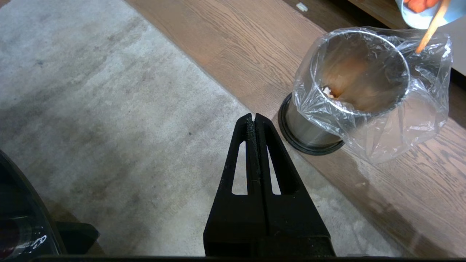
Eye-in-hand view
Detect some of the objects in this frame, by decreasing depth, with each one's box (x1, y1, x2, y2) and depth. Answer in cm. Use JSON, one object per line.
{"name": "gray rug", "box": [0, 0, 402, 256], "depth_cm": 78.9}
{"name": "metal trash can", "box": [279, 31, 410, 155], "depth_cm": 60.3}
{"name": "clear plastic bag", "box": [293, 27, 453, 163], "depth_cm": 57.4}

